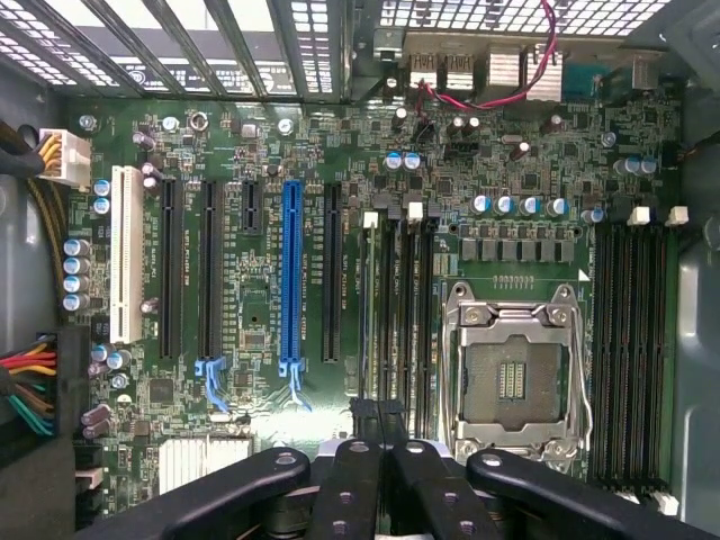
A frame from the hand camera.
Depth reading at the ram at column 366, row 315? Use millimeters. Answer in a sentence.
The ram at column 366, row 315 is at a depth of 232 millimeters.
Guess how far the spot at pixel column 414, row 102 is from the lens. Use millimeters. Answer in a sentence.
From the lens, the spot at pixel column 414, row 102 is about 231 millimeters away.
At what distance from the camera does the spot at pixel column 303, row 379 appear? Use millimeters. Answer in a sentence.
In this image, the depth of the spot at pixel column 303, row 379 is roughly 232 millimeters.
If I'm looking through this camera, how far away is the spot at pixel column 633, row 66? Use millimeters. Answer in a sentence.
The spot at pixel column 633, row 66 sits 212 millimeters from the camera.
